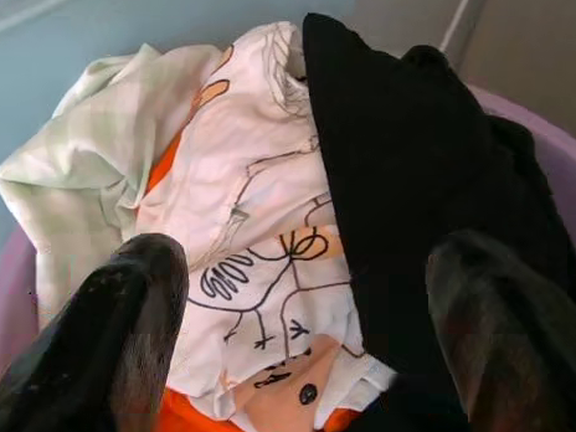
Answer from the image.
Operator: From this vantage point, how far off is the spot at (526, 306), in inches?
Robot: 2.9 in
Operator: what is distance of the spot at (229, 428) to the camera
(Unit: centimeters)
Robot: 20.6 cm
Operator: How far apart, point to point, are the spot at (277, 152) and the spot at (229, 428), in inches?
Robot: 4.9 in
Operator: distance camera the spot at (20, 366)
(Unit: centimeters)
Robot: 6.3 cm
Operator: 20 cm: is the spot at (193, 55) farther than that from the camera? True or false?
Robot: true
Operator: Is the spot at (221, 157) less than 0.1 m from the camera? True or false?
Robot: false
